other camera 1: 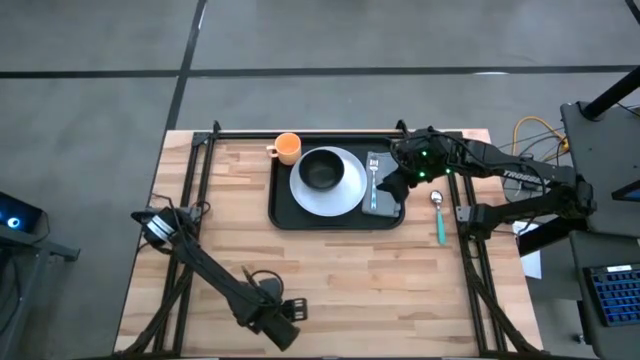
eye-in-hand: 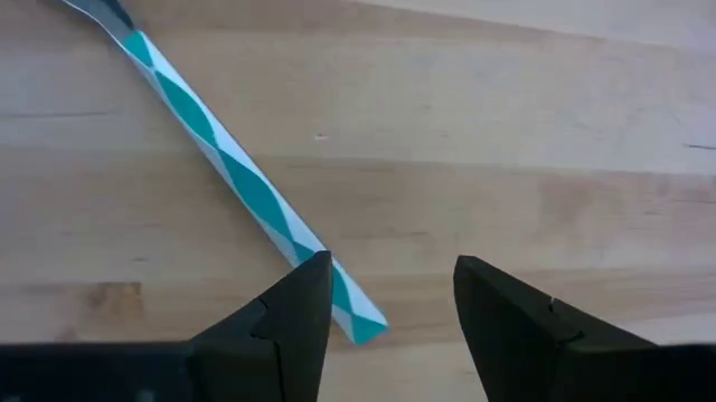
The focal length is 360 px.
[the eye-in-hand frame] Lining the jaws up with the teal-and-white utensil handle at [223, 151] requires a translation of 51 mm to the left and 33 mm up.
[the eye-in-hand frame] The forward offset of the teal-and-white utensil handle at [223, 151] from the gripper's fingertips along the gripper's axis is 11 mm.
